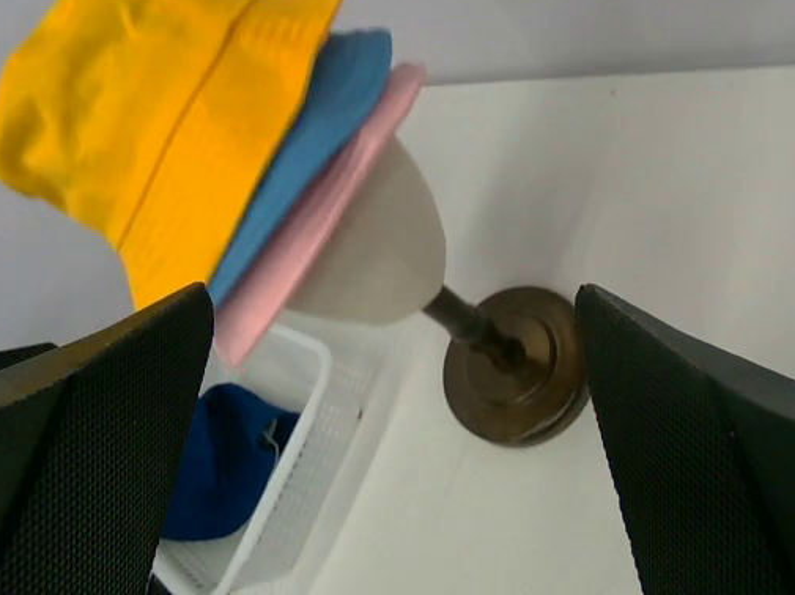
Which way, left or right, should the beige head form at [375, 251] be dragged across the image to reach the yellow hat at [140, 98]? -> left
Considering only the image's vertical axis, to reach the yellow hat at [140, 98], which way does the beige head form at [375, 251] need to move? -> up
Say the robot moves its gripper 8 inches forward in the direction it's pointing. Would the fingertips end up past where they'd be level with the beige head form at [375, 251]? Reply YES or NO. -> YES
